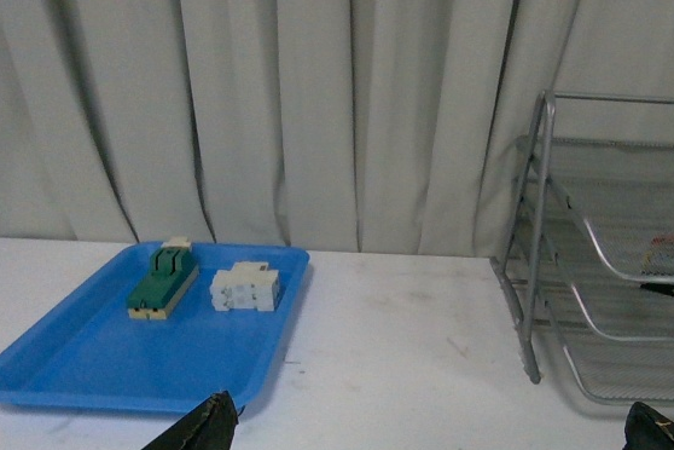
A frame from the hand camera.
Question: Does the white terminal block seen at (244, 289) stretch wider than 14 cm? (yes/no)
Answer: no

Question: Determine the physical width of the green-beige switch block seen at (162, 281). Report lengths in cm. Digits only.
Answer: 5.4

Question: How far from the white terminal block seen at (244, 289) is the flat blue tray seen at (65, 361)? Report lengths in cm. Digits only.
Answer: 20.3

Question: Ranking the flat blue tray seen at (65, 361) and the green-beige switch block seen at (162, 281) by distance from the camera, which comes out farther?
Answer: green-beige switch block

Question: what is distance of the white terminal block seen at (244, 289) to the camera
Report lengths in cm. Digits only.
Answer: 59.2

